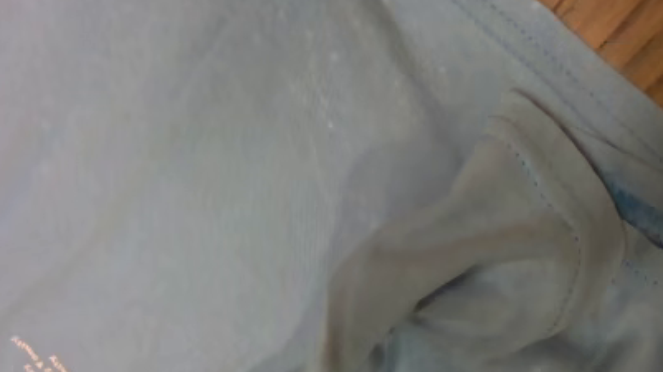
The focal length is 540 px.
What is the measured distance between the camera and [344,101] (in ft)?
0.581

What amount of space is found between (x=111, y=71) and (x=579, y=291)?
192 millimetres

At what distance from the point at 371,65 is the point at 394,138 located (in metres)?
0.024

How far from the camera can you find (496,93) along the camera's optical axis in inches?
6.03

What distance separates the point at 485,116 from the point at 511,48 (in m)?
0.020

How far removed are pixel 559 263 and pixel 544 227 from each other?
0.011m

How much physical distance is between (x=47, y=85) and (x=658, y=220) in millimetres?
241

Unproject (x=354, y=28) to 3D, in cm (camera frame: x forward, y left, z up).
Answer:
(17.3, -0.8, 5.0)

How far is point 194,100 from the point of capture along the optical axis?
0.679ft

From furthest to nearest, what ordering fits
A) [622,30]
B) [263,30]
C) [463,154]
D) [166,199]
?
1. [166,199]
2. [263,30]
3. [463,154]
4. [622,30]

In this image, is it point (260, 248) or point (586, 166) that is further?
point (260, 248)

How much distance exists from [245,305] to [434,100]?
0.105 metres

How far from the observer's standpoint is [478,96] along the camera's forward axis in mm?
156

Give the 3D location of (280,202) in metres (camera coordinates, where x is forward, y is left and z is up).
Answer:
(0.194, 0.018, -0.006)

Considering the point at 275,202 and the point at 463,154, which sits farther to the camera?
the point at 275,202

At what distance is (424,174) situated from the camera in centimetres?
16.6

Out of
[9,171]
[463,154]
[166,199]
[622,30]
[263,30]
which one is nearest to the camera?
[622,30]

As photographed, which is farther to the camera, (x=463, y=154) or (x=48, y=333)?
(x=48, y=333)

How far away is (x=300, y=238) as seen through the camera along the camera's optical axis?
0.627 ft

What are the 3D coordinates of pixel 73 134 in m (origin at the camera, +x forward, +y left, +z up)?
(0.240, 0.108, 0.021)

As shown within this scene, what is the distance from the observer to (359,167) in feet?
0.581

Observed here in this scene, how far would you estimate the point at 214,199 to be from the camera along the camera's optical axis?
0.207 m

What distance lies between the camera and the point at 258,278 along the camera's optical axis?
20.2 cm
